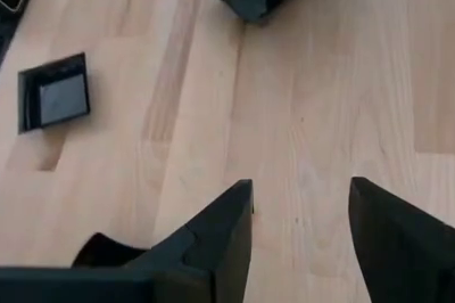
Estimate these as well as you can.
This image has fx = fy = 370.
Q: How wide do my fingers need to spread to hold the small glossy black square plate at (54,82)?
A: Maybe 0.06 meters.
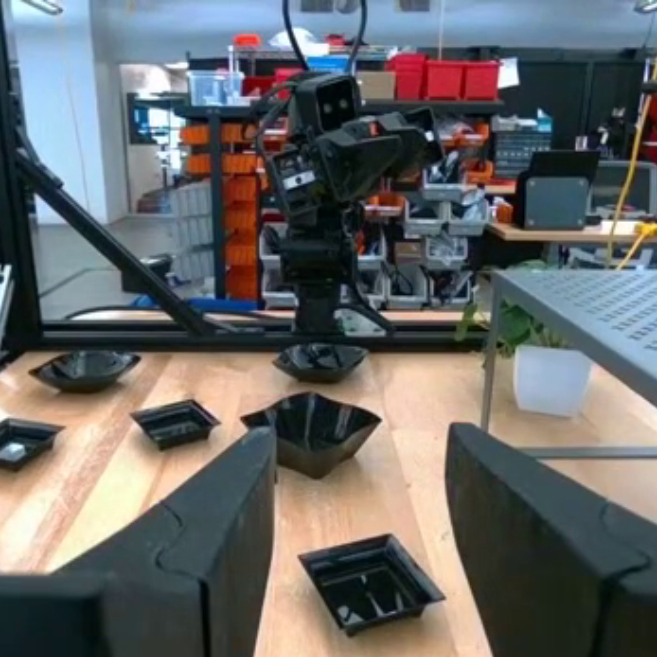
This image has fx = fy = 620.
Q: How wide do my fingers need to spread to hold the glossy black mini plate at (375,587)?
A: Maybe 0.06 meters.
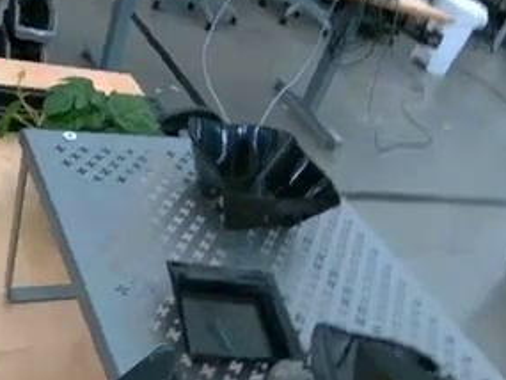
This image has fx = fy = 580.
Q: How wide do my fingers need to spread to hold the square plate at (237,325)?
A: Maybe 0.06 meters.
